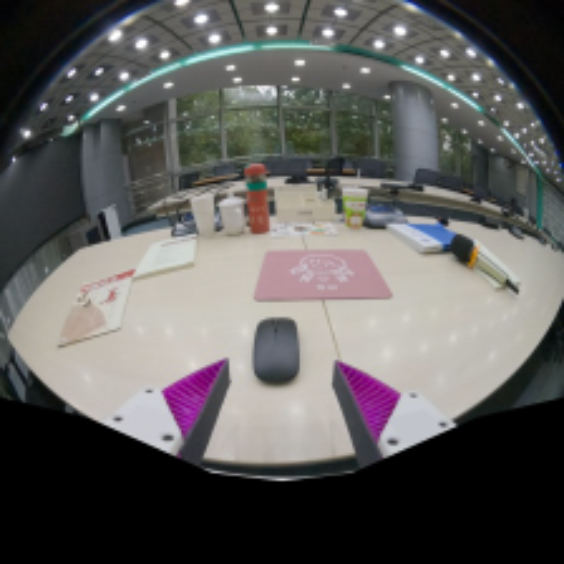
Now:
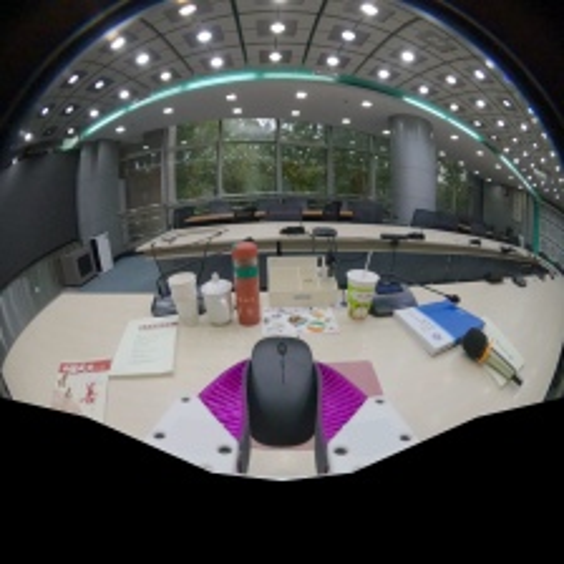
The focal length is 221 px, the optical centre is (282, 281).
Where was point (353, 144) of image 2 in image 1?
[356, 109]
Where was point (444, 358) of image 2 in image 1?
[434, 258]
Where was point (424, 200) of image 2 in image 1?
[426, 161]
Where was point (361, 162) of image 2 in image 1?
[364, 126]
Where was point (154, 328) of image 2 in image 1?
[175, 243]
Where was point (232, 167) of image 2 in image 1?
[235, 135]
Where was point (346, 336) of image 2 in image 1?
[343, 237]
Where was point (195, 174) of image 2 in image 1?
[197, 144]
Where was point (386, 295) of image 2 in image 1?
[380, 214]
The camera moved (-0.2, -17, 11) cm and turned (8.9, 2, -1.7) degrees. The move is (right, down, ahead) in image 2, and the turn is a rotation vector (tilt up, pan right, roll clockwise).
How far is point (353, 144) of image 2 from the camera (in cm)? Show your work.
In image 1: (356, 109)
Lens distortion: too large to triangulate
Depth ≈ 469.5 cm
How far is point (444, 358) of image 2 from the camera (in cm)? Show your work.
In image 1: (434, 258)
Lens distortion: too large to triangulate
Depth ≈ 41.7 cm
